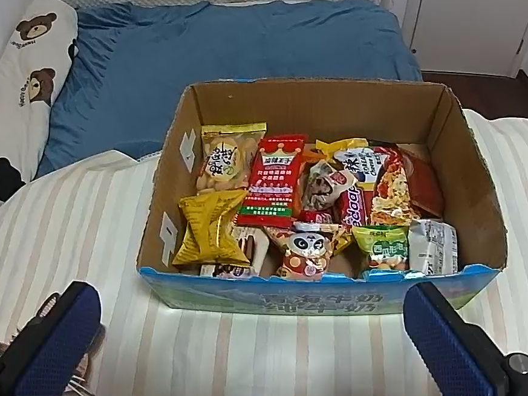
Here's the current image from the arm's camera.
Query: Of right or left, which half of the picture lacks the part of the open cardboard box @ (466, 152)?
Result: left
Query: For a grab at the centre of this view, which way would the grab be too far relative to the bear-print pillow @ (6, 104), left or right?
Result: right
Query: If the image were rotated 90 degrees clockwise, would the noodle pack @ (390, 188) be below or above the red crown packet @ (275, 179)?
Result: below
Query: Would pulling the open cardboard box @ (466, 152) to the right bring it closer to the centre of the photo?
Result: no
